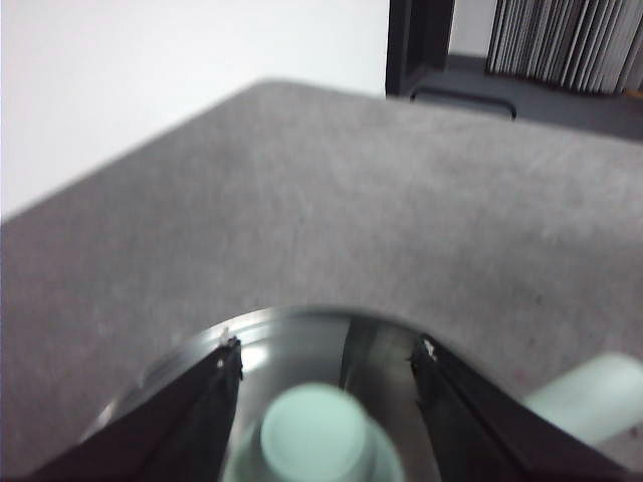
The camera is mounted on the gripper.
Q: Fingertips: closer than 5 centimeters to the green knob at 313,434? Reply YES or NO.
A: YES
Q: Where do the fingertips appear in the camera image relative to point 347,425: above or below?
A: above
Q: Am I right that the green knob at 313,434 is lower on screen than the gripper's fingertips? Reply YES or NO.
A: YES
